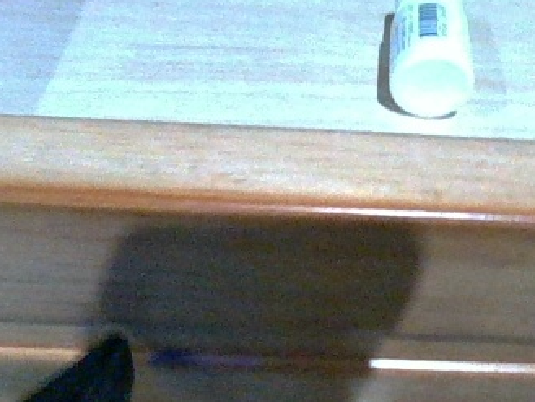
How close are the fingertips to the drawer @ 101,101, distance-wise in cm? Round it.
18 cm
